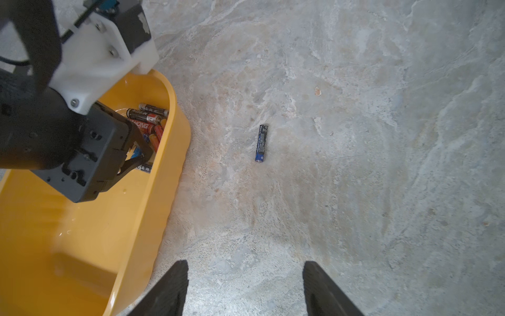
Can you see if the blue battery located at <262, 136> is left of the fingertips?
Nope
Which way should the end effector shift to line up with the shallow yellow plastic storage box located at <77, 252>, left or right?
Left
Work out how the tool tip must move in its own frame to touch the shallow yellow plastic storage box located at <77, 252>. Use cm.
Left by 21.2 cm, down by 10.1 cm, forward by 9.0 cm
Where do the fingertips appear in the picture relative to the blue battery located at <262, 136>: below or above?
Below
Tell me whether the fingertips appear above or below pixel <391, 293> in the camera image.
Above
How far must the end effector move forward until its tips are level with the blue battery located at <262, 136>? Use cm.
14.3 cm
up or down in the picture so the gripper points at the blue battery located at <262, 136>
Up
